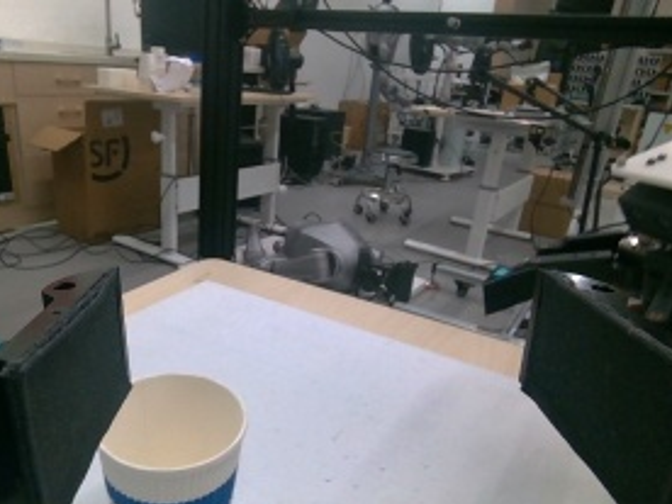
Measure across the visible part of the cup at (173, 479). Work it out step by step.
True span ≈ 6.5 cm
Opposite edges: (104, 466), (233, 491)
Span in pixels = √((233 - 104)² + (491 - 466)²) = 131 px
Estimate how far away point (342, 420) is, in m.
0.424
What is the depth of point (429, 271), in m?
2.491
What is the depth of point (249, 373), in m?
0.476
